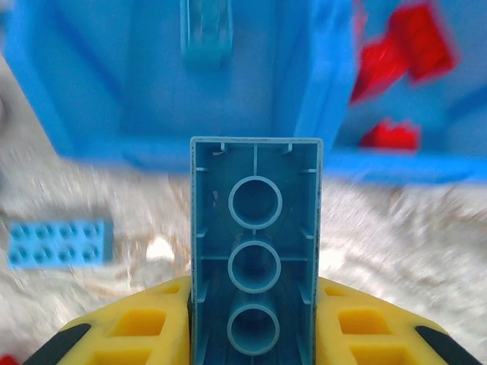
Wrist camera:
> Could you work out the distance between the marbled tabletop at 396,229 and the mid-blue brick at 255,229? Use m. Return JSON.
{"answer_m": 0.214}
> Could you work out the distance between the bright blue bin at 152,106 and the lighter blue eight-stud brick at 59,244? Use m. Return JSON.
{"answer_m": 0.125}
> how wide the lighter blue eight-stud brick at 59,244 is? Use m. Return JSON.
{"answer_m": 0.032}
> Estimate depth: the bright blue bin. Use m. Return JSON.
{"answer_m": 0.246}
